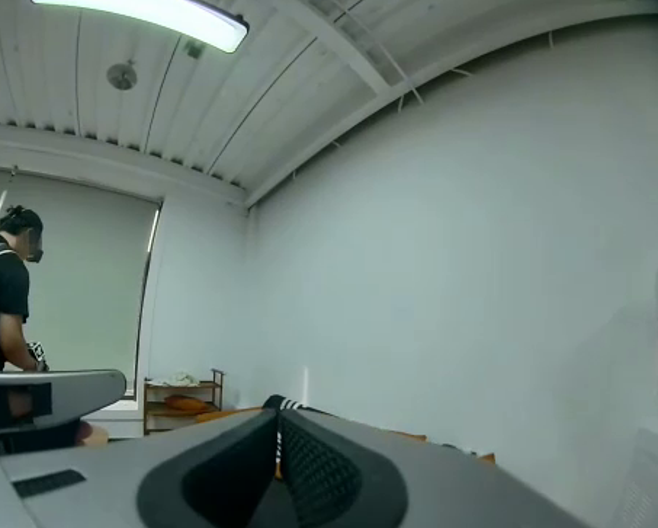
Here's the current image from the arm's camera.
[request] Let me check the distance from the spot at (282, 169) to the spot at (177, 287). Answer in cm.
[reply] 158.4
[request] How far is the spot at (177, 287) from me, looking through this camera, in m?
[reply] 1.812
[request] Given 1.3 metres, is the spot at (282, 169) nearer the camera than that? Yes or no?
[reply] no
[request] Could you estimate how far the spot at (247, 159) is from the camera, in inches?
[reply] 86.0
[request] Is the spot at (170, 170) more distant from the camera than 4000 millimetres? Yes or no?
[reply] no
